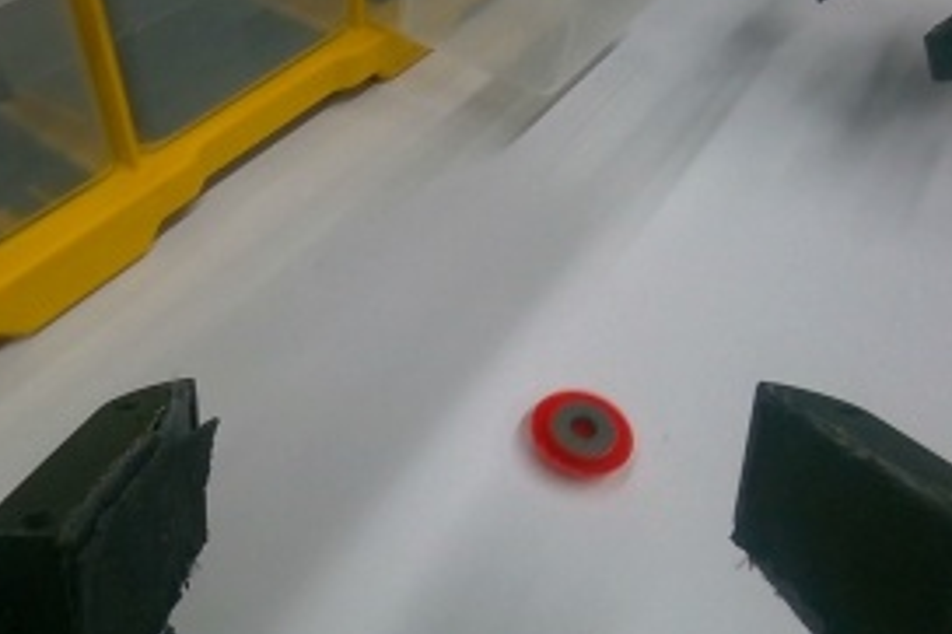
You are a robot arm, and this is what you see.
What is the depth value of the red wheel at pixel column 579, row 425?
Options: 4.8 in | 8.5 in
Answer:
8.5 in
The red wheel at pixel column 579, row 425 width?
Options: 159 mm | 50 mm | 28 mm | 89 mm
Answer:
28 mm
